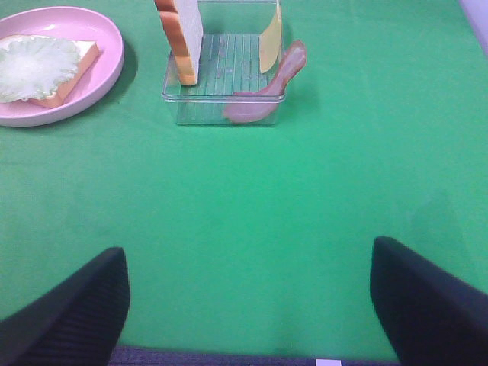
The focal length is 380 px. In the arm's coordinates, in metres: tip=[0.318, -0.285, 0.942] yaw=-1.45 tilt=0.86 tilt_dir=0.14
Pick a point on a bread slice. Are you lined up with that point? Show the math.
Bread slice: pixel (180, 17)
Going straight down, the gripper lands at: (243, 335)
Error right in the image ≈ -0.065 m
Error up in the image ≈ 0.301 m
Image right, in the arm's axes = (cos(yaw), sin(yaw)) = (cos(-1.45), sin(-1.45)) = (0.121, -0.993)
Image up, in the arm's axes = (-sin(yaw), cos(yaw)) = (0.993, 0.121)
Move = error right · image right + error up · image up = -0.065 · (0.121, -0.993) + 0.301 · (0.993, 0.121) = (0.291, 0.101) m
Goal = tip + move = (0.318, -0.285) + (0.291, 0.101) = (0.609, -0.184) m
Distance to move = √(0.291² + 0.101²) = 0.308 m
Lined up (within 0.02 m)? 0.308 ≥ 0.02, so no
